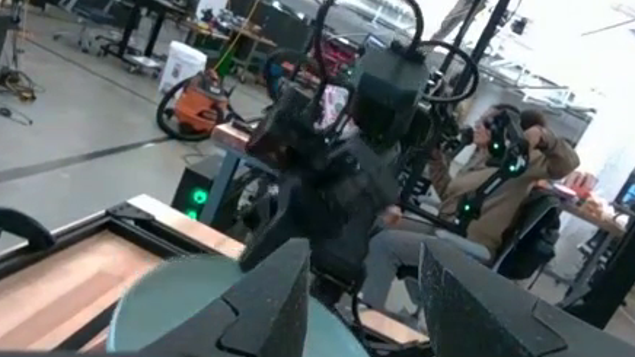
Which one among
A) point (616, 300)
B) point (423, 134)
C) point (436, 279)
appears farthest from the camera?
point (616, 300)

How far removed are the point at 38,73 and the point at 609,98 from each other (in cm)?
559.8

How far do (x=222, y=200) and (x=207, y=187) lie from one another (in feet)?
0.900

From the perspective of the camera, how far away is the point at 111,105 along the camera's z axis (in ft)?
15.235

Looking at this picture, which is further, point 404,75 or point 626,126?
point 626,126

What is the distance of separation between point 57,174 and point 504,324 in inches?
129.70

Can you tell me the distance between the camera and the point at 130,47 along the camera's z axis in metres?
5.902

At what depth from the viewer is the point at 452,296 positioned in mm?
82

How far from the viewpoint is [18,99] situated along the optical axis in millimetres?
3765

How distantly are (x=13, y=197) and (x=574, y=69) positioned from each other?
4992 millimetres

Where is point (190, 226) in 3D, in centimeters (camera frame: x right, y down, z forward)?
(-23.7, 9.0, 88.5)

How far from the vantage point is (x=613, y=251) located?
0.651 m

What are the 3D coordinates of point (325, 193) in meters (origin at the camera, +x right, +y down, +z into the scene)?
(0.007, 0.012, 0.377)

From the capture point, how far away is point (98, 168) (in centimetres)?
325.3

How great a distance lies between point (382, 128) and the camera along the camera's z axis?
0.412m

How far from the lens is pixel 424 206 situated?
2.023 metres

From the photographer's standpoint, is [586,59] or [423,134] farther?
[586,59]

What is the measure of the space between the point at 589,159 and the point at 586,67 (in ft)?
3.090

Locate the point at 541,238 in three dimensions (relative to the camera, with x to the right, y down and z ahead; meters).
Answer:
(1.037, 0.277, 2.156)

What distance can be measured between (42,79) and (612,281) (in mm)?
5012

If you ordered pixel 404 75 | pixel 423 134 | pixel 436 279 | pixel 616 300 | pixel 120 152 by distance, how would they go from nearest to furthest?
pixel 436 279, pixel 404 75, pixel 423 134, pixel 616 300, pixel 120 152

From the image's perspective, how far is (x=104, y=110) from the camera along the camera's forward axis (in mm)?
4422

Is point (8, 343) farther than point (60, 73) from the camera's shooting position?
No
